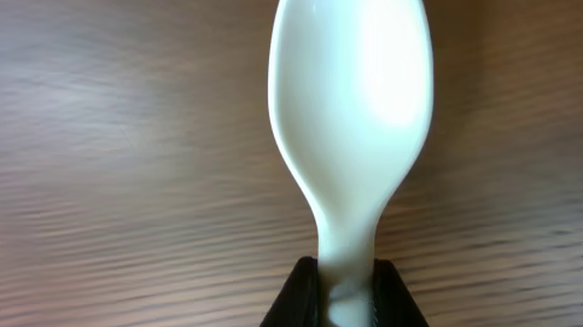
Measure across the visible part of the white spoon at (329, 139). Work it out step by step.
True size ~ 3.3 cm
Endpoints: (277, 139), (424, 139)
Size in the image = 424 - 277 = 147 px
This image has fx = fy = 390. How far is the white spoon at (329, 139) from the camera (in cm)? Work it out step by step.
Distance from the camera = focal length * true size / size in the image = 390 * 3.3 / 147 = 8.8 cm
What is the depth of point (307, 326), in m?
0.065
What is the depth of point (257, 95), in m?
0.105
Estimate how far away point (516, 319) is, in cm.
11.1
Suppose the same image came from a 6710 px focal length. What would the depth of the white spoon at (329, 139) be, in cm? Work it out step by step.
Distance from the camera = focal length * true size / size in the image = 6710 * 3.3 / 147 = 150.6 cm
